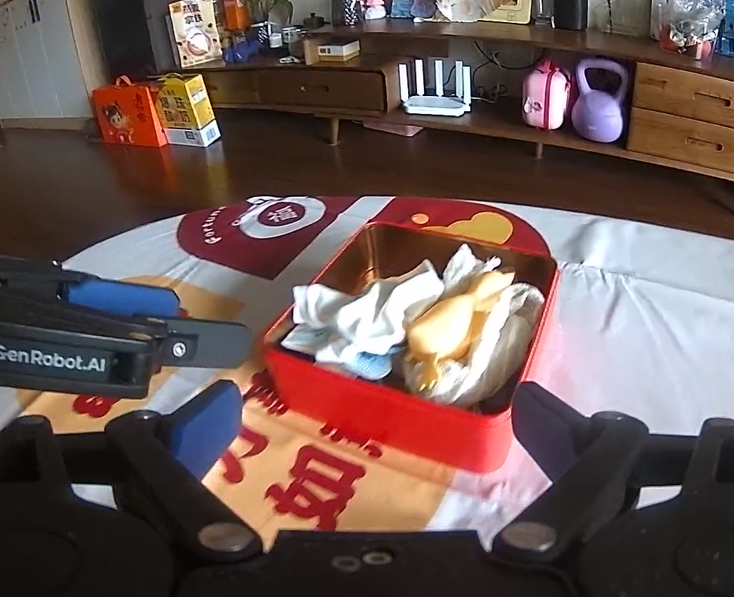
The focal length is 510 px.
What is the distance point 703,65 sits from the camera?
114.6cm

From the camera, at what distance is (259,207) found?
63.3cm

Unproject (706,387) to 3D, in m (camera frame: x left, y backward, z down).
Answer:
(-0.272, -0.346, 0.076)

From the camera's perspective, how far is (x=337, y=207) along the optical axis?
2.005 ft

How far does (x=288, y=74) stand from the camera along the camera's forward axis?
180.6 cm

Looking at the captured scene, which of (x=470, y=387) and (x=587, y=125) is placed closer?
(x=470, y=387)

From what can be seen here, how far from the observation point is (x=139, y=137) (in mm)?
2207

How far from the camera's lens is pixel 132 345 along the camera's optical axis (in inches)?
5.78

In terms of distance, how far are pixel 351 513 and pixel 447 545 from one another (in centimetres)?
27.6

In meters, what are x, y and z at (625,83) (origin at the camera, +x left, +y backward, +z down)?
(-0.771, -1.300, -0.632)

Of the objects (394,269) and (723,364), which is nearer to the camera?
(723,364)

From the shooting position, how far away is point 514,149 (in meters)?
1.770

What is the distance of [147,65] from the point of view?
209.7 centimetres

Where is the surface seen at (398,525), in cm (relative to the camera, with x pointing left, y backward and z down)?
(-1.9, -30.0, 14.2)

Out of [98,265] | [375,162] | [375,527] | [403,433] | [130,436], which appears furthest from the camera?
[375,162]

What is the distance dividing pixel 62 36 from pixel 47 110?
2.184 feet

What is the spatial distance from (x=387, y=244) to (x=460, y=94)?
147.5 centimetres

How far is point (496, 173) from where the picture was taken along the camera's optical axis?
165.3cm

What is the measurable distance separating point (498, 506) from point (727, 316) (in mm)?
298

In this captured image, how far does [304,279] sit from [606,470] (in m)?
0.453

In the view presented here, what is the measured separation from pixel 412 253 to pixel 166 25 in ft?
7.169

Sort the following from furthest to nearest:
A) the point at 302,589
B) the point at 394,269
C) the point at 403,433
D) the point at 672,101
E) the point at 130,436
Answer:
the point at 672,101 → the point at 394,269 → the point at 403,433 → the point at 130,436 → the point at 302,589

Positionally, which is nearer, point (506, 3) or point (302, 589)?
point (302, 589)
